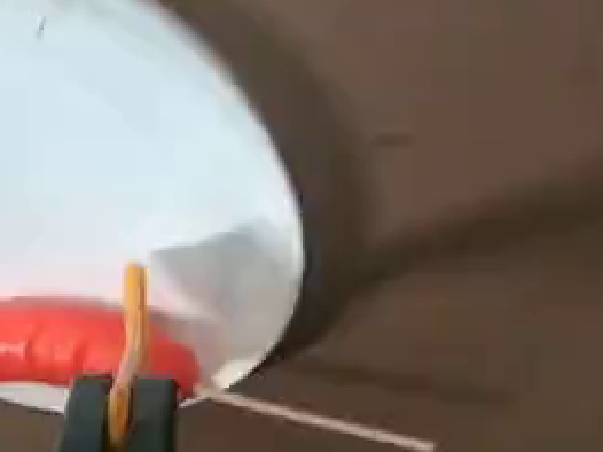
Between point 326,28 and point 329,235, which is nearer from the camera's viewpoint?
point 326,28

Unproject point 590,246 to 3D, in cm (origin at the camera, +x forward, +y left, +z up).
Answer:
(25.9, -7.8, -0.5)

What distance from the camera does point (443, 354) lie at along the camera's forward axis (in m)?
0.296

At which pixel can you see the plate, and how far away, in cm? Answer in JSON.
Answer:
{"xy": [24, 161], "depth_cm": 26.5}

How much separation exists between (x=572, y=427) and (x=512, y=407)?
19mm

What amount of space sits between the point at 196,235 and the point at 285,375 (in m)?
0.071

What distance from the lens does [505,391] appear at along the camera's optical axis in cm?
30.2

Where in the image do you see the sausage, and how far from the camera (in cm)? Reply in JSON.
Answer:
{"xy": [42, 343], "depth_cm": 29.0}

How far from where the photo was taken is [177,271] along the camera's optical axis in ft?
0.922

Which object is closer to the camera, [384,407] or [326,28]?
[326,28]

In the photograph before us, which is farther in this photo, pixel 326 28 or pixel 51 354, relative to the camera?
pixel 51 354

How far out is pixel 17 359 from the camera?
0.292m

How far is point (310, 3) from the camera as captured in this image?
0.726 feet

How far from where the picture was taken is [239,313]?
27.8 cm

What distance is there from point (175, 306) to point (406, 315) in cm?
7.3

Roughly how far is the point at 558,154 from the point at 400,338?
0.275 feet

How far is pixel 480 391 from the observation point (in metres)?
0.304

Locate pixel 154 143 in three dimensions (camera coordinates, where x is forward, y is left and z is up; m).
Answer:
(0.250, 0.042, 0.023)

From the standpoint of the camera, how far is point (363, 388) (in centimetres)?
31.3
